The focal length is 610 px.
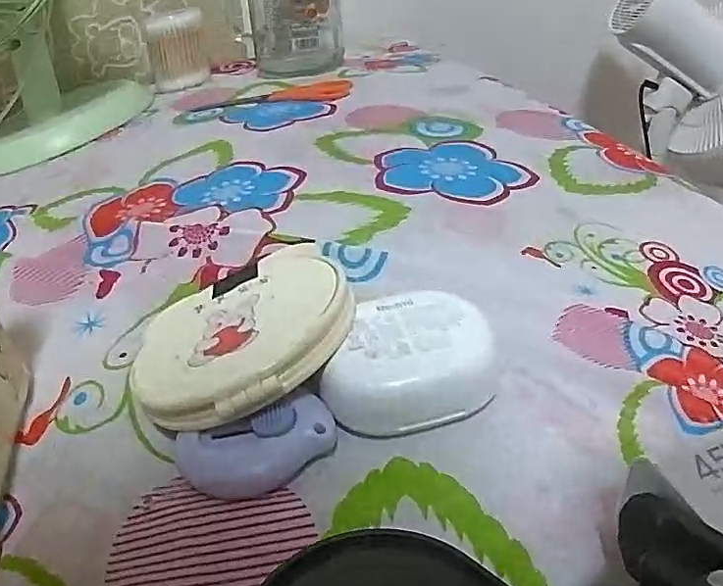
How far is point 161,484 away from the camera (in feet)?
0.512

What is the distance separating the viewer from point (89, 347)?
0.214 meters

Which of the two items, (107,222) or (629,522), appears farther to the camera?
(107,222)

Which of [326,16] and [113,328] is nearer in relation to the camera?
[113,328]

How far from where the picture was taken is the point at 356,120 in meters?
0.388

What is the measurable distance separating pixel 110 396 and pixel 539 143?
10.62 inches

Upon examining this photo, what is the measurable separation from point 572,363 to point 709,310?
0.070m

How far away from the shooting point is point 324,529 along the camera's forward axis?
5.49 inches

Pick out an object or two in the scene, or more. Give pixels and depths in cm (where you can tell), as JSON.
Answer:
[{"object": "cream round compact", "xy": [246, 344], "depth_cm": 16.4}, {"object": "cotton swab jar", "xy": [178, 50], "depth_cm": 52.3}, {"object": "glass jar", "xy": [295, 1]}, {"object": "white case", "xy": [413, 364], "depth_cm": 15.8}]

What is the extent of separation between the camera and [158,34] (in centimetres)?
51.1

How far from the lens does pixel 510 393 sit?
0.172 meters

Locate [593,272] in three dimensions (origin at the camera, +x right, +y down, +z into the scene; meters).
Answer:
(0.089, -0.011, 0.223)

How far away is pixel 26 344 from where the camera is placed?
22.2cm

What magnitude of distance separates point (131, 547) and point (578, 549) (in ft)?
0.374

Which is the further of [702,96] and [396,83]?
[702,96]

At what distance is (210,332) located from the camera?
0.180 m

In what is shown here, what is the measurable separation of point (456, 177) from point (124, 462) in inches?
8.20

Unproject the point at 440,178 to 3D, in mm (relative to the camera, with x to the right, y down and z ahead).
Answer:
(38, -58, 299)
